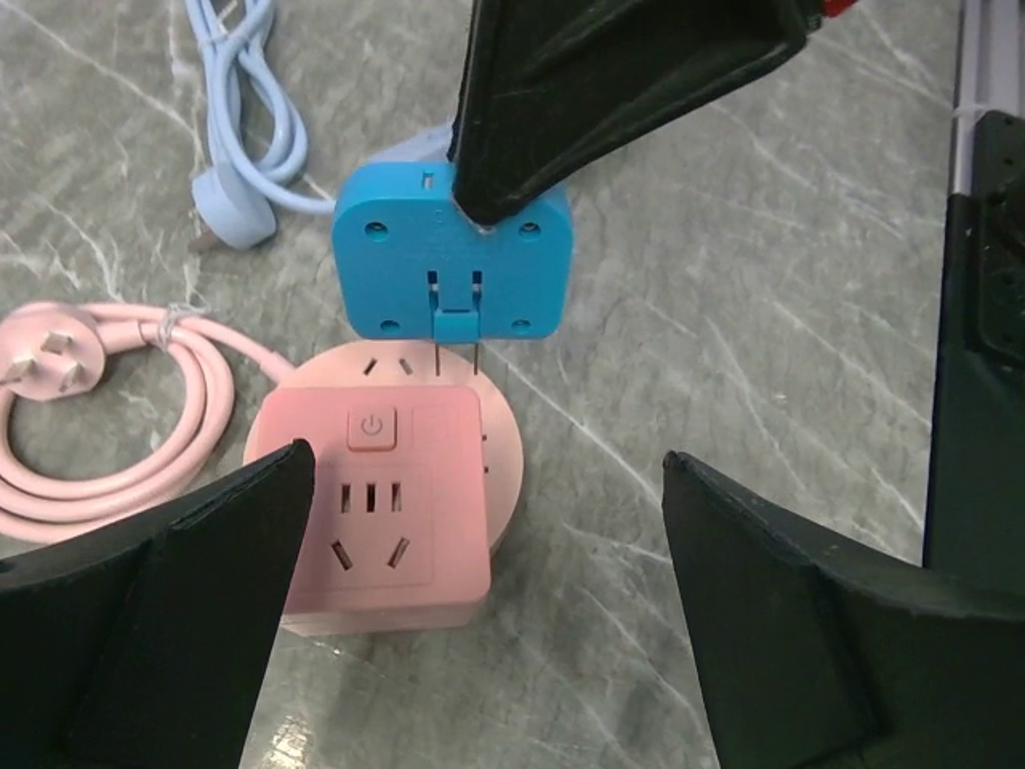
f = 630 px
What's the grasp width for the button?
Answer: 1.2 cm
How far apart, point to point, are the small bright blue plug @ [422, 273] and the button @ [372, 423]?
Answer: 4.3 cm
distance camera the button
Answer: 16.7 cm
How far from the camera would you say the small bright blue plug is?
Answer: 17.0 cm
